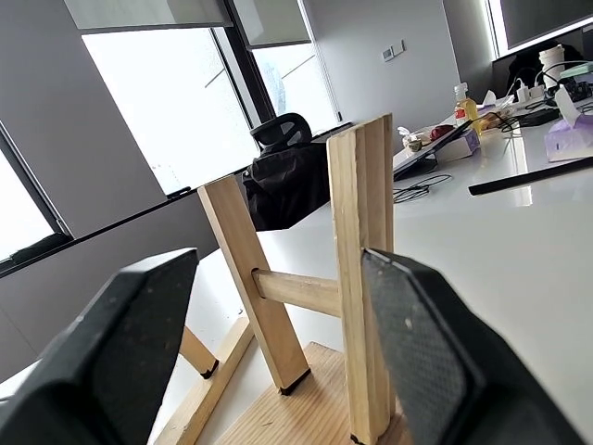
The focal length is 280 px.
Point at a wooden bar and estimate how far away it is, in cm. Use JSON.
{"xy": [316, 294], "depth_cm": 21.9}
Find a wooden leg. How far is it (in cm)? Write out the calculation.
Location: (220, 197)
Endpoints: (215, 182), (296, 384)
Span in pixels = sqrt((296 - 215)^2 + (384 - 182)^2) = 218 px
Physical span ≈ 21.5 cm
Depth = focal length * physical span / span in pixels = 280 * 21.5 / 218 = 27.6 cm
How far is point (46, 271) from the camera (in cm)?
114.7
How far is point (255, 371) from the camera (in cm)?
35.5
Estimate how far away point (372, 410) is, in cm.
20.1
